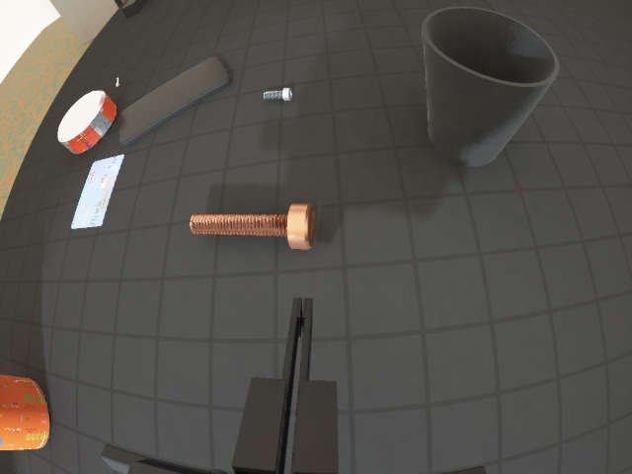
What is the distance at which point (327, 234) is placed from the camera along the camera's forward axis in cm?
22.3

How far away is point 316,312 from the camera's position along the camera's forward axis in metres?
0.203

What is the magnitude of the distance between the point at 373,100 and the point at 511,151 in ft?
0.422

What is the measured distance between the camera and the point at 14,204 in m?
0.322

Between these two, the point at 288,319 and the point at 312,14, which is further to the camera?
the point at 312,14

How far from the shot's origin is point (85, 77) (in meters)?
0.415

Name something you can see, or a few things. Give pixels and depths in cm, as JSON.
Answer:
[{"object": "block", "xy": [133, 7], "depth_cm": 47.6}, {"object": "bolt", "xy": [262, 225], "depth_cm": 20.9}, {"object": "card", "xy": [97, 193], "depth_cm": 28.4}, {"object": "can", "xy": [87, 121], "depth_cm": 29.0}, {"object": "phone", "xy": [172, 99], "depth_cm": 30.7}, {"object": "cup", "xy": [473, 98], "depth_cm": 15.5}]

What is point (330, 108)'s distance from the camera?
0.270 m

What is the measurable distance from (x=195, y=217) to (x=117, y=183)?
0.459 feet

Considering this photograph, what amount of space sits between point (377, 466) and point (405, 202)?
17.9 centimetres

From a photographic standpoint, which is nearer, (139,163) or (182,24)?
(139,163)

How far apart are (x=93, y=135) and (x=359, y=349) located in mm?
369

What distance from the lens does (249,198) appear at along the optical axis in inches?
9.67

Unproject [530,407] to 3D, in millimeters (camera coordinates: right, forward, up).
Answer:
(139, 153, -110)

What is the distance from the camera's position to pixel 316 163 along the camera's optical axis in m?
0.248

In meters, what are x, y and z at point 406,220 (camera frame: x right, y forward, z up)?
(0.063, 0.218, 0.011)

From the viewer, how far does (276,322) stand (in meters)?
0.205

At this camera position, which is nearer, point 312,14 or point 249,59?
point 249,59
